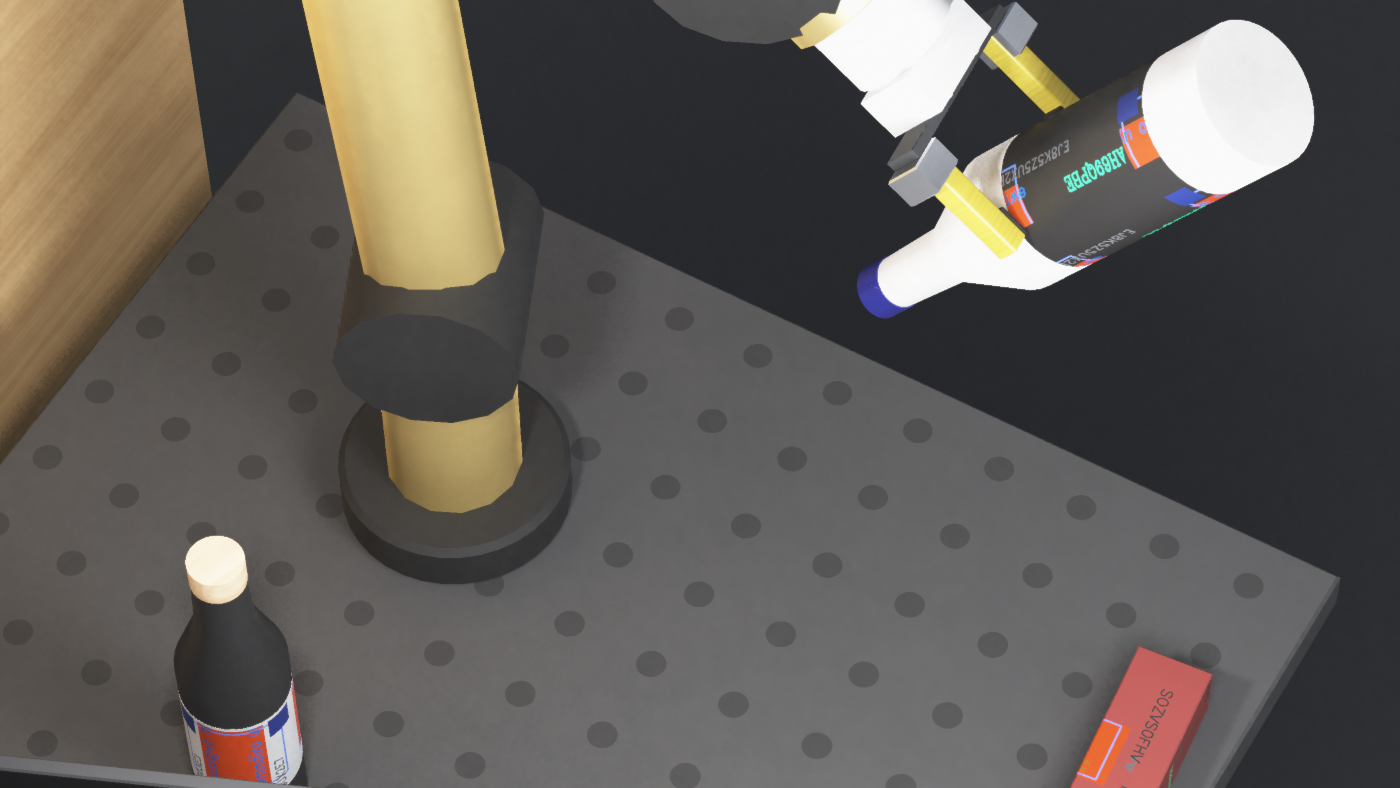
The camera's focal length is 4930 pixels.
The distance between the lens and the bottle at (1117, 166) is 242 cm.
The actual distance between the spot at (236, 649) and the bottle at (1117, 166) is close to 52 cm.
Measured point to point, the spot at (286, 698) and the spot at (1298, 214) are 148 cm apart.
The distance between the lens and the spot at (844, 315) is 380 cm.
